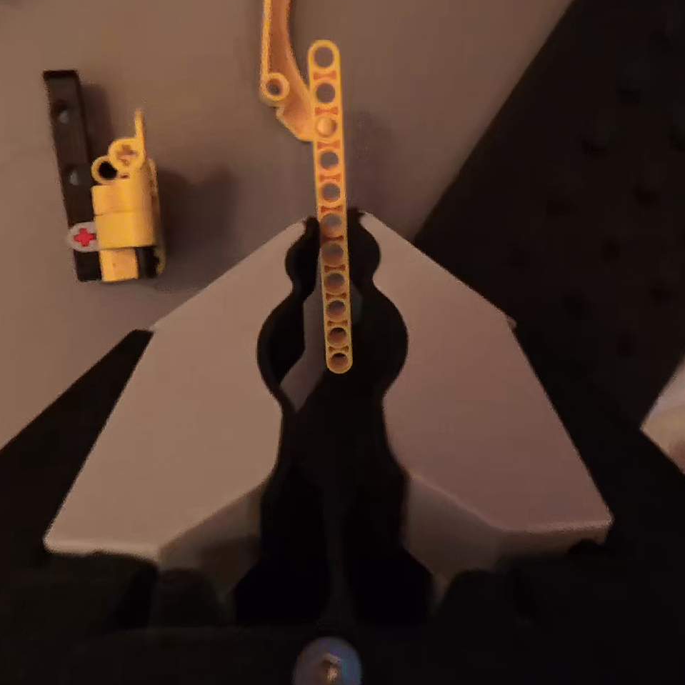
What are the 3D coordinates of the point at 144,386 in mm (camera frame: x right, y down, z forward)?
(-29, 6, 86)

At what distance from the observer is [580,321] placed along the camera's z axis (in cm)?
18.1

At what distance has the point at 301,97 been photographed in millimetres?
164

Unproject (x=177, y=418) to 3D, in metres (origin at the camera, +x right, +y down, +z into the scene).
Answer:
(-0.023, 0.010, 0.081)

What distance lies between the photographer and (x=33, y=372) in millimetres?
163

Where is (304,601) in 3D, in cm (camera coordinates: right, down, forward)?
(-1.1, 7.1, 17.4)

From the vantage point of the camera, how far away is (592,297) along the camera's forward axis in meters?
0.18

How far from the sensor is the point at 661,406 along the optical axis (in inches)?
8.12

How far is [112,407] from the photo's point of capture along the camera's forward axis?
8.2 centimetres

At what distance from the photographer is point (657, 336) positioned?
7.45 inches

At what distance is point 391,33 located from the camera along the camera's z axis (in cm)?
17.0

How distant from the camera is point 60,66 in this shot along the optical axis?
149mm
